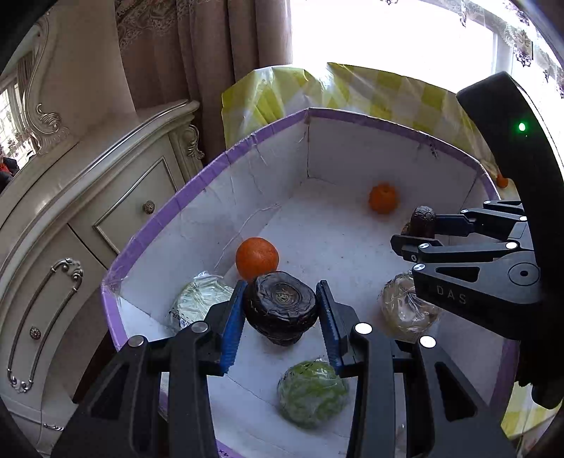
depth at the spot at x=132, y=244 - 4.7 in
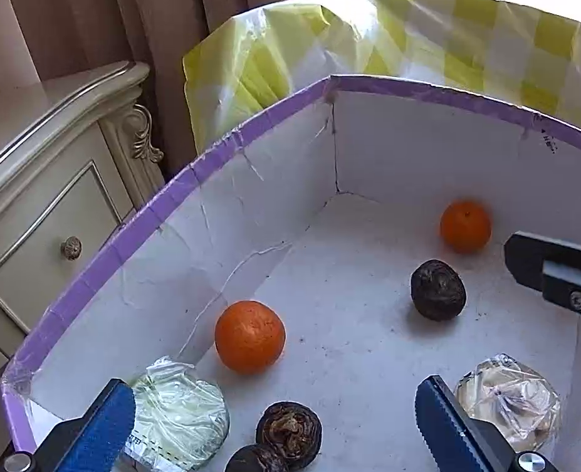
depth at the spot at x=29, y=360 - 5.2 in
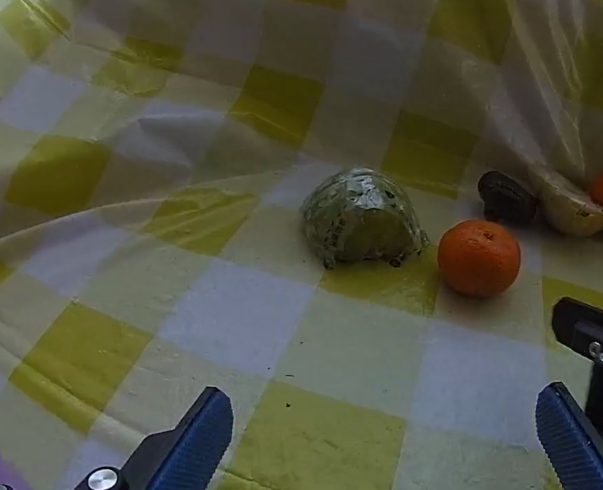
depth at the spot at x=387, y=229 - 8.2 in
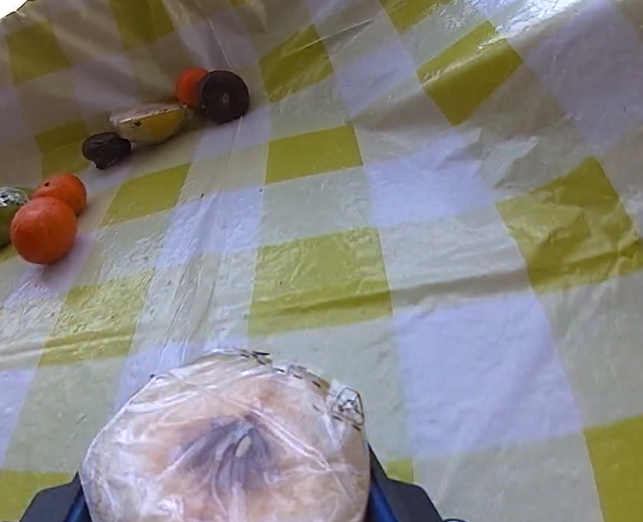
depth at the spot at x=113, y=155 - 13.3 in
